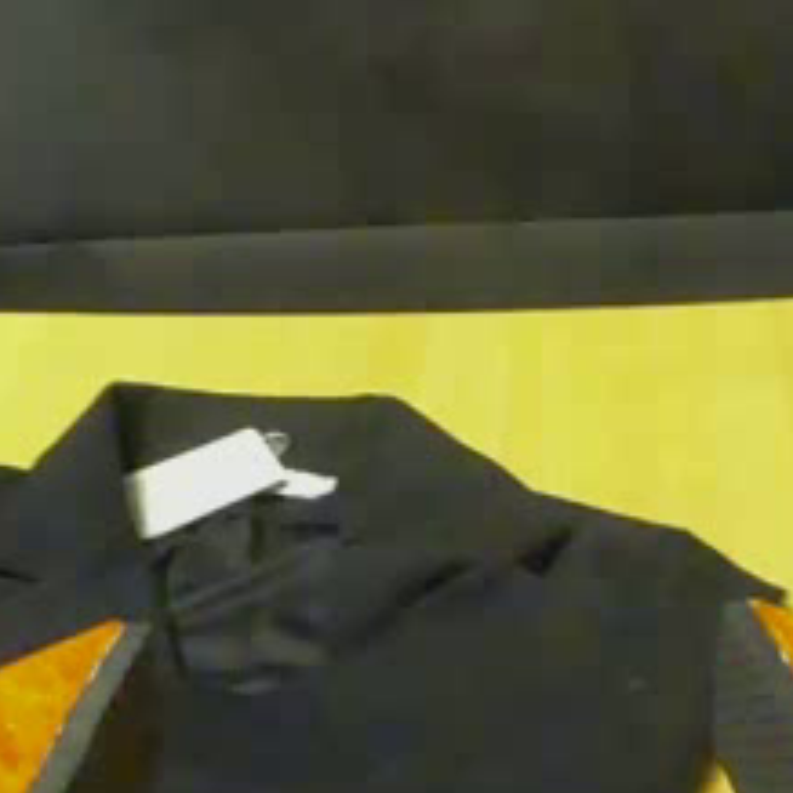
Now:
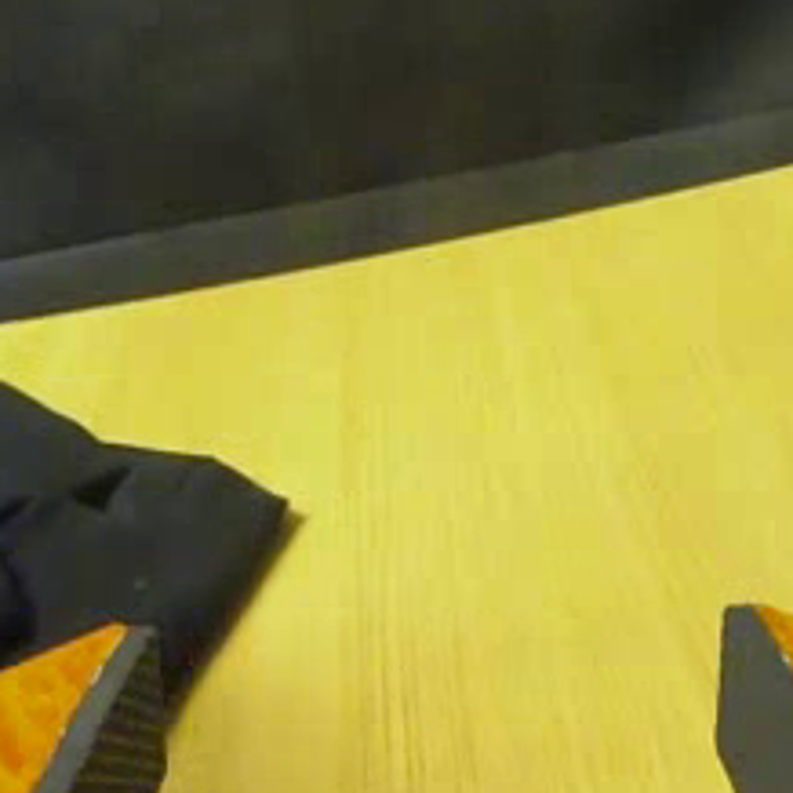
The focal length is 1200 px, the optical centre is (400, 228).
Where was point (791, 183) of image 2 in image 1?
out of view
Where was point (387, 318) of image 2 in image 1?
out of view
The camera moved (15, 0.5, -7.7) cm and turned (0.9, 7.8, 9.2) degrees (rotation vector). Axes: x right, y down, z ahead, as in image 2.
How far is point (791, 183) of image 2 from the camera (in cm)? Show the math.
In image 1: out of view, so can't triangulate
Depth by eye ≈ 66.1 cm
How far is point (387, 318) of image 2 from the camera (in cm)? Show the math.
In image 1: out of view, so can't triangulate
Depth by eye ≈ 62.4 cm
